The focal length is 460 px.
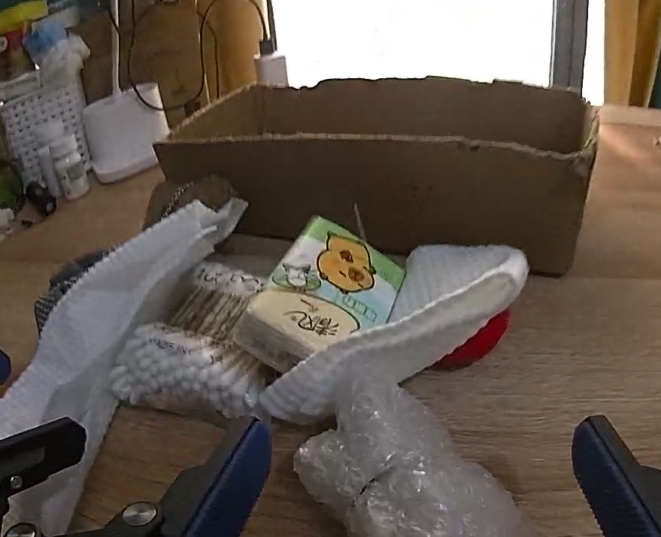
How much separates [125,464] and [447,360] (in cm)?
13.7

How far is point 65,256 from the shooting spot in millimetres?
323

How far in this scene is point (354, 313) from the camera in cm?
16.4

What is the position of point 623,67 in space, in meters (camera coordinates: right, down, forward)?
(0.590, -0.442, 0.767)

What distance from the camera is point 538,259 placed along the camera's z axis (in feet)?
0.677

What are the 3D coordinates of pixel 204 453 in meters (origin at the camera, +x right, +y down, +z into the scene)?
(-0.051, 0.069, 0.164)

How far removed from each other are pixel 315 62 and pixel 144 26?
86.9 cm

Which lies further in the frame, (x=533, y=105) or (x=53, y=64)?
(x=53, y=64)

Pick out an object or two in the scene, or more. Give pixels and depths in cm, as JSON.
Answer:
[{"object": "white foam sheet", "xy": [420, 322], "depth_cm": 13.2}, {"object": "white basket", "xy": [40, 117], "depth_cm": 42.1}, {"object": "desk lamp", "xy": [126, 133], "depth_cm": 45.2}, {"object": "open cardboard box", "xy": [380, 169], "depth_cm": 21.2}]

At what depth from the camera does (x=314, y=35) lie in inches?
47.34

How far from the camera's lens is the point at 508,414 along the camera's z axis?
0.154 metres

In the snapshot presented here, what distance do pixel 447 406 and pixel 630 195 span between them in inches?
8.62

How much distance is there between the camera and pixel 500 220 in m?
0.202

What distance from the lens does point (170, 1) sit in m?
0.451

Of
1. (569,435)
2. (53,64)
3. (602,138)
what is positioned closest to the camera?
(569,435)

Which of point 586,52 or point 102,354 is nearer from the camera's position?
point 102,354

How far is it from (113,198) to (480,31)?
1.121m

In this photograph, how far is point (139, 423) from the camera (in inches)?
7.11
